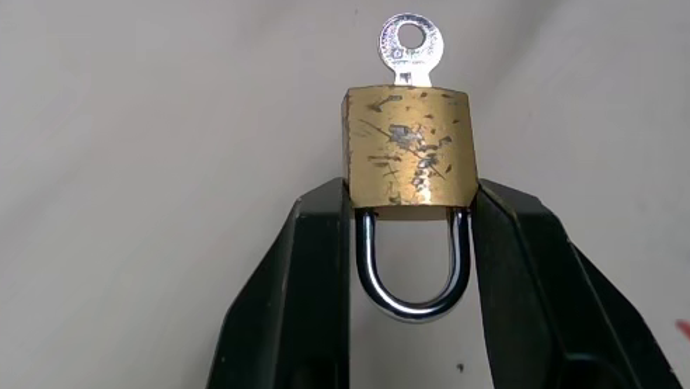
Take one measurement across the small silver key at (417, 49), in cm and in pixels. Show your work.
Real size ≈ 1.1 cm
Endpoints: (379, 49), (442, 49)
Size in pixels = 442 - 379 = 63 px
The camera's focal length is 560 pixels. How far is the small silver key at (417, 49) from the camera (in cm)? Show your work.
Depth = focal length × real size / size in pixels = 560 × 1.1 / 63 = 9.8 cm
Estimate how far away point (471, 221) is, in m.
0.095
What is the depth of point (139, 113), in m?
0.153
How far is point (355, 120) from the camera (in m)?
0.092
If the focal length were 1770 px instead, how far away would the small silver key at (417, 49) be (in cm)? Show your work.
Depth = focal length × real size / size in pixels = 1770 × 1.1 / 63 = 30.9 cm
